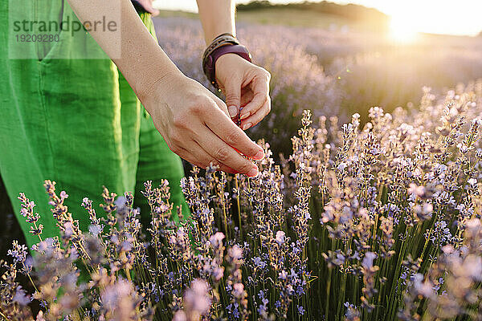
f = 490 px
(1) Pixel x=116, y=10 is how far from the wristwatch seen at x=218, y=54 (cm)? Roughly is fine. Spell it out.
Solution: Twenty centimetres.
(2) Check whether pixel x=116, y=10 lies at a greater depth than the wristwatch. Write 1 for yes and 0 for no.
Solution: 0
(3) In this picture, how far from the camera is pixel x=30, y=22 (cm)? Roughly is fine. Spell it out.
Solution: Fifty-five centimetres.
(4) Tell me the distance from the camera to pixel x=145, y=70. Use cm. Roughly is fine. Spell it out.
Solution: Forty-five centimetres.
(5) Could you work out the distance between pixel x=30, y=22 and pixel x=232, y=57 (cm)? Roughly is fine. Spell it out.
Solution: Twenty-four centimetres.
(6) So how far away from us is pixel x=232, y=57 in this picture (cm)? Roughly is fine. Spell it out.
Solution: Sixty-one centimetres.
